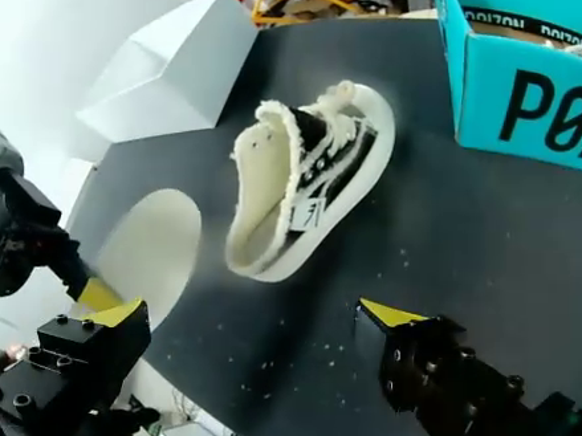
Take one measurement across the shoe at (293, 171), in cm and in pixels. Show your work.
Real size ~ 13.4 cm
Edges: (247, 129), (343, 217)
Size in the image = sqrt((343 - 247)**2 + (217 - 129)**2) = 130 px
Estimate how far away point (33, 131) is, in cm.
109.1
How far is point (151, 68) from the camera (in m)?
0.715
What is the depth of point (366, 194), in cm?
29.4
